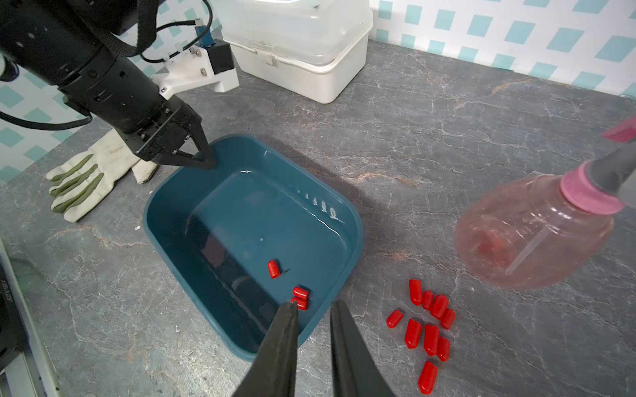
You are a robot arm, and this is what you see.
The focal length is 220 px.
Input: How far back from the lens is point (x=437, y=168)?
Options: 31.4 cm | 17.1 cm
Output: 31.4 cm
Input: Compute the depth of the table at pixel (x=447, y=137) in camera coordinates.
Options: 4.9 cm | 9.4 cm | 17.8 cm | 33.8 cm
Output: 33.8 cm
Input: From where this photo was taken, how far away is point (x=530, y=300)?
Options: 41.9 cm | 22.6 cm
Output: 22.6 cm
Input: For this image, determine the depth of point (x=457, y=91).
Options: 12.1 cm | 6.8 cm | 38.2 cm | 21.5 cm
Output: 38.2 cm
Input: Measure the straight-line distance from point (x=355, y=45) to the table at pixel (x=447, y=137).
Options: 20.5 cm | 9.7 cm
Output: 20.5 cm
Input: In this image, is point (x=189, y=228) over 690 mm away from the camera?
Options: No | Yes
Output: No
